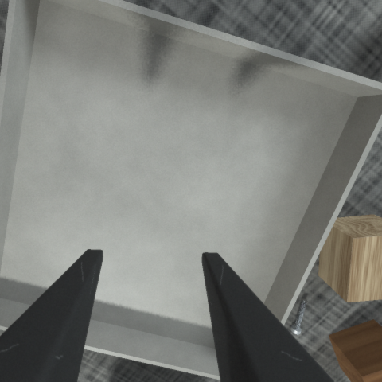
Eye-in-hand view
Projected onto the approach axis, the distance from the fingertips to the block near <365, 259> comes to 1.8in.
In its own frame, the gripper should go toward the block near <365, 259> by 5.6in to the right and 1.6in down.
